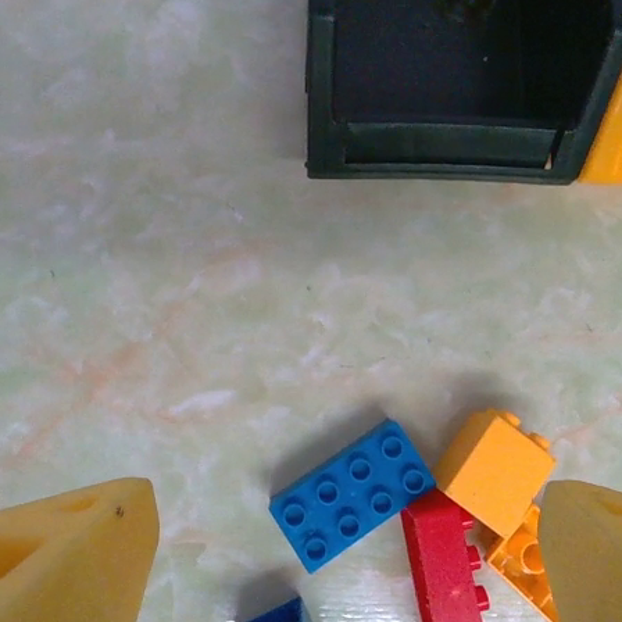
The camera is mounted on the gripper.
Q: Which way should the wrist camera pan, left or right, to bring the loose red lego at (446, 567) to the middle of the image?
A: right
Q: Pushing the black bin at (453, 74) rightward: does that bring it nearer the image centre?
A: no
